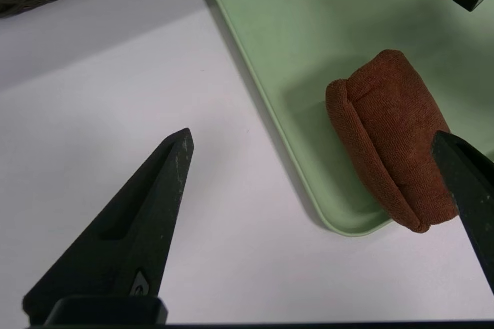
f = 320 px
Operator: Tell me if the brown towel is wider than 6 cm.
Robot: yes
Operator: The brown towel length, in cm?
Robot: My estimate is 12.0 cm.
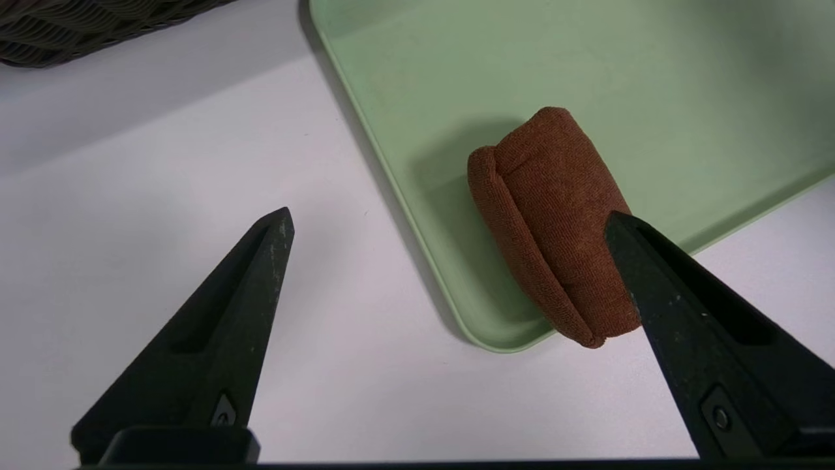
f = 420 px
Operator: Tell me if the rolled brown towel is wider than 13 cm.
Robot: no
Operator: The rolled brown towel length, in cm?
Robot: My estimate is 12.0 cm.
